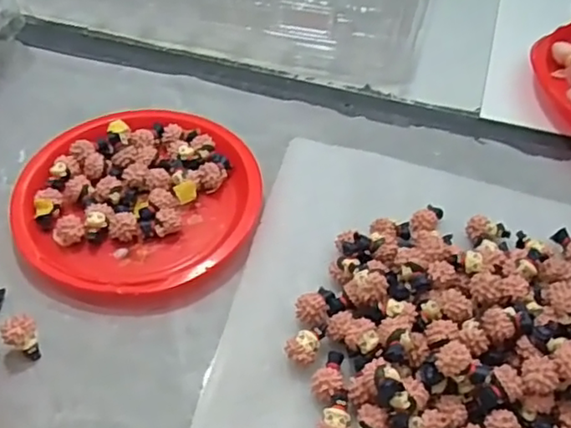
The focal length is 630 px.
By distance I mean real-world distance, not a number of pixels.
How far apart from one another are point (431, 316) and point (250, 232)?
0.479ft

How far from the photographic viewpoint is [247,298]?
17.12 inches

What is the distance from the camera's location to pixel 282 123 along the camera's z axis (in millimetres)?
570

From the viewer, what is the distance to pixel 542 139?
57.1cm

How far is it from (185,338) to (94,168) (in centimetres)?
16.7

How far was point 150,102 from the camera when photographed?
1.942 ft

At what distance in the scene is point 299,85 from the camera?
2.000ft

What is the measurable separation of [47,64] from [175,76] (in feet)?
0.410

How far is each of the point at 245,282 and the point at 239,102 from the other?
208 millimetres

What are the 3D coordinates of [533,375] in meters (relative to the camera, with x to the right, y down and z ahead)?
(0.143, 0.093, 0.363)

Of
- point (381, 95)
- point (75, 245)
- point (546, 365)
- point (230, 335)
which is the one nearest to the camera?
point (546, 365)

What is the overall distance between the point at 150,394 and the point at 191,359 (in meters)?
0.034

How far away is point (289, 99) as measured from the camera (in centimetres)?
59.4

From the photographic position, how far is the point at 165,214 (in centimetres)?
47.1

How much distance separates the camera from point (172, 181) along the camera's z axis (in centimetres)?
49.5

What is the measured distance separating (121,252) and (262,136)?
0.166m

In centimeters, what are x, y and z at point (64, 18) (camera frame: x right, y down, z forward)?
(-23.5, -20.8, 67.7)

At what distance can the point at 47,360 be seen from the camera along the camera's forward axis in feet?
1.355

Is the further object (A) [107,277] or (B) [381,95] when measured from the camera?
(B) [381,95]

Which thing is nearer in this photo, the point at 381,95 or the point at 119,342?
the point at 119,342

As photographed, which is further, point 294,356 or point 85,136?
point 85,136

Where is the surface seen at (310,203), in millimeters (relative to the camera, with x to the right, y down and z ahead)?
(20, -8, 500)

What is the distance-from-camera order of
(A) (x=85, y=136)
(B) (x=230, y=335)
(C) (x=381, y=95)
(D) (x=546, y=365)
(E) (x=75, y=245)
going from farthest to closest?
(C) (x=381, y=95) → (A) (x=85, y=136) → (E) (x=75, y=245) → (B) (x=230, y=335) → (D) (x=546, y=365)
